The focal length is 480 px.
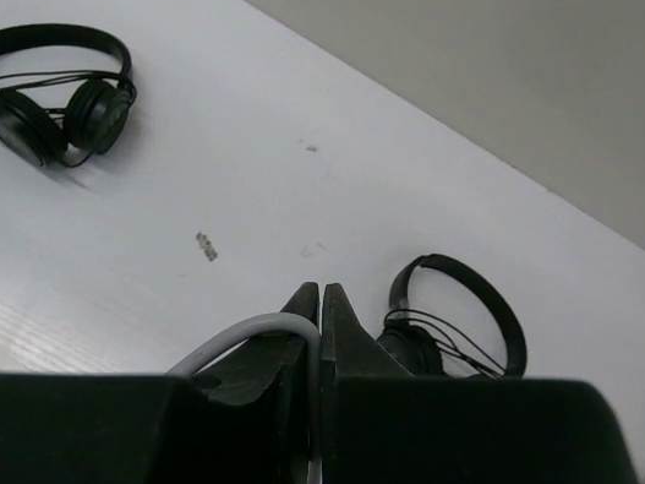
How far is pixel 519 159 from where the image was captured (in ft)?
1.971

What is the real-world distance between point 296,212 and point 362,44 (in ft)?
0.764

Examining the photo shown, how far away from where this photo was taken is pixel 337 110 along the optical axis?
1.890ft

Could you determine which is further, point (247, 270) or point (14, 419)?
point (247, 270)

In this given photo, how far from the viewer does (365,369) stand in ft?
0.267

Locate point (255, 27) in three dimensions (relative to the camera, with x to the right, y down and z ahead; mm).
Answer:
(-84, -267, 595)

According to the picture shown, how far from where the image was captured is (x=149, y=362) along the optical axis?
0.412 meters

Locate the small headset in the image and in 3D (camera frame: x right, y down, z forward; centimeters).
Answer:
(94, 117), at (-20.1, -11.0, 42.6)

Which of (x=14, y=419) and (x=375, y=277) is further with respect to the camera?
(x=375, y=277)

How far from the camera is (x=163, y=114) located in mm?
512

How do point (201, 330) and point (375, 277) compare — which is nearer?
point (201, 330)

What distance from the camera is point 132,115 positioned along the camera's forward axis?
19.77 inches

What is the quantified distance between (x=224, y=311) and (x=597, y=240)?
1.565 feet

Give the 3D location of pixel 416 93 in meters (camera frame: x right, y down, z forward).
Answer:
(0.119, -0.186, 0.597)

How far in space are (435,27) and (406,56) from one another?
0.180ft

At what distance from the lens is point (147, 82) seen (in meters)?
0.523

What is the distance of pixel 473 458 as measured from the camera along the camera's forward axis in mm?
30

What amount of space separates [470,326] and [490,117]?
9.98 inches
